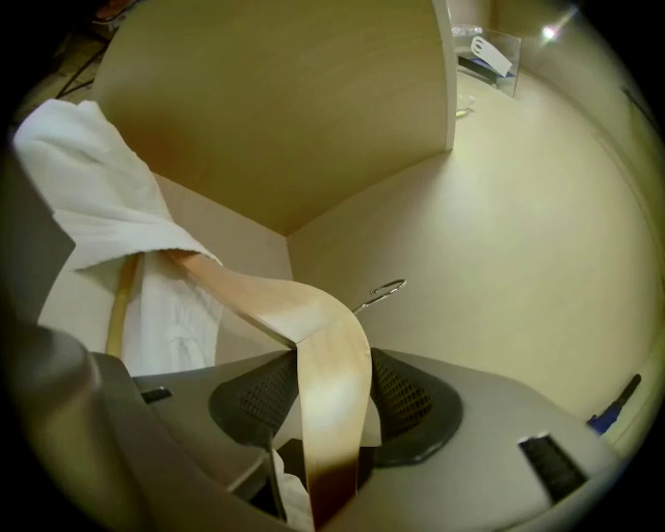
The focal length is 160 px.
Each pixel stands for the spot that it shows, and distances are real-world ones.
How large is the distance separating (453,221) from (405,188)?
133mm

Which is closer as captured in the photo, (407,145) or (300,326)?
(300,326)

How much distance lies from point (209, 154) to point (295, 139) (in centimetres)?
16.0

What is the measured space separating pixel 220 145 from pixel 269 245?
0.26 meters

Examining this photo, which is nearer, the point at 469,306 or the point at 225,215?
the point at 469,306

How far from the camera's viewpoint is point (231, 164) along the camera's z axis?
234 mm

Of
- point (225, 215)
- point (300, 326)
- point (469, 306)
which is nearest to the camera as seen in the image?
point (300, 326)

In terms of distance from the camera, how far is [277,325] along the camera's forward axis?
8.2 centimetres

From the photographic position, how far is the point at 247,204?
1.078 ft

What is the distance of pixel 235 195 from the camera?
29.9 centimetres

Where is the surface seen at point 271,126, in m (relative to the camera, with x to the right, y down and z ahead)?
(-0.102, -0.231, 0.195)

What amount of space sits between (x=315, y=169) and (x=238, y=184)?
0.544 ft

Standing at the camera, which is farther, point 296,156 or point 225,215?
point 225,215

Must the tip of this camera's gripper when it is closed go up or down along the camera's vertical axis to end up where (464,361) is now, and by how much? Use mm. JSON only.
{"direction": "down", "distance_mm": 115}

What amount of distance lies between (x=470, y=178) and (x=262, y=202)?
0.49 metres

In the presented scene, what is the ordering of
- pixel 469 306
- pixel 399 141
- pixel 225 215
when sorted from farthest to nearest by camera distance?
pixel 225 215
pixel 399 141
pixel 469 306

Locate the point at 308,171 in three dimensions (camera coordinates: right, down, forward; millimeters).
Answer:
(-56, -204, 302)

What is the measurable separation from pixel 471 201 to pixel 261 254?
19.74 inches

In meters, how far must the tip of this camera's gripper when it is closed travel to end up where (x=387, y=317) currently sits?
0.22

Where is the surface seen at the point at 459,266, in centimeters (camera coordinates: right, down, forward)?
(23.6, -0.2, 24.9)

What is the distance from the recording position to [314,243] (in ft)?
1.33

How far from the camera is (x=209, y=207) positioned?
0.28 meters

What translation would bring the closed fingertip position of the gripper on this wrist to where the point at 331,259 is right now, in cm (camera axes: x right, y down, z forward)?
(0.2, -7.3, 26.5)

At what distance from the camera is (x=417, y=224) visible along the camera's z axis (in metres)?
0.30

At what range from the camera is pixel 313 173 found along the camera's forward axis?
0.31 metres

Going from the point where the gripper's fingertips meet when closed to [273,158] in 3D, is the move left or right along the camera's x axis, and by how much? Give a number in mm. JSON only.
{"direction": "left", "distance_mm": 107}

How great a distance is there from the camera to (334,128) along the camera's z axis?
0.741 feet
